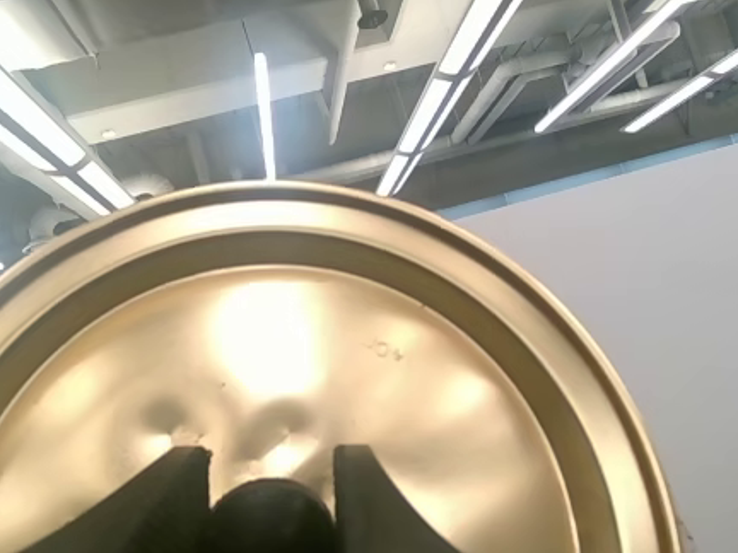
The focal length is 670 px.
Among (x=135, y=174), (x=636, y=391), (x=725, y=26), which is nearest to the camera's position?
(x=636, y=391)

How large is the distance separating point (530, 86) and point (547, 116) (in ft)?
0.81

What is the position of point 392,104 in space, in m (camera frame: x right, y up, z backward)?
(0.159, 1.220, -4.811)

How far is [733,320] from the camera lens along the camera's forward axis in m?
0.52

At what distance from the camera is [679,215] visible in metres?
0.53

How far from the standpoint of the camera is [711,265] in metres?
0.52

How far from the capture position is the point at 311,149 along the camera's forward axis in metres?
4.70

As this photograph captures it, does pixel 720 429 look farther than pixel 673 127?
No

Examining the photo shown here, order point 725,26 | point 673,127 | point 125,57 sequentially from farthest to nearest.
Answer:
1. point 673,127
2. point 725,26
3. point 125,57

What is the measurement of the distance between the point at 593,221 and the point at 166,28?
2.31m

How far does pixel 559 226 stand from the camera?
517mm

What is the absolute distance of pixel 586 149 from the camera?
205.67 inches

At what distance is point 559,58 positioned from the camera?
4369 mm

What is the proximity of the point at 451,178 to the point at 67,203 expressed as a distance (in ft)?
8.94

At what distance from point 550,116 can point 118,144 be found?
9.675ft

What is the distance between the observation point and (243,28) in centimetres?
307.3

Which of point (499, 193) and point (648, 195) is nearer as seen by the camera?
point (648, 195)

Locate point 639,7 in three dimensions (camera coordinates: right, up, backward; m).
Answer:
(1.569, 1.562, -3.974)

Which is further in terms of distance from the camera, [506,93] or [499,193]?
[499,193]

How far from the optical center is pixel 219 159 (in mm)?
4439

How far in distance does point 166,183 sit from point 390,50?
5.491 feet

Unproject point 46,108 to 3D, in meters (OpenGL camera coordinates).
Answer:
(-1.303, 0.681, -2.658)

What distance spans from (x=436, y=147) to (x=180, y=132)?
1.90m
